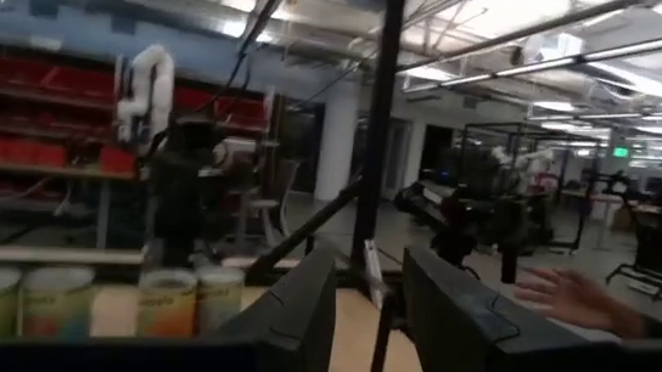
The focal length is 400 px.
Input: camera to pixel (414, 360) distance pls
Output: That's 0.6m.
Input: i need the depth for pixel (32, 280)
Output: Approximately 0.4m.
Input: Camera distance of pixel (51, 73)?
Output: Maybe 3.4m.
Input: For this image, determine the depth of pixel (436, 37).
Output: That's 4.5m.
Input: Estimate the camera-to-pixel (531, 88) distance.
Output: Somewhere near 4.9m.
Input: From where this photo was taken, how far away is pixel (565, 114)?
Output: The depth is 4.9m.
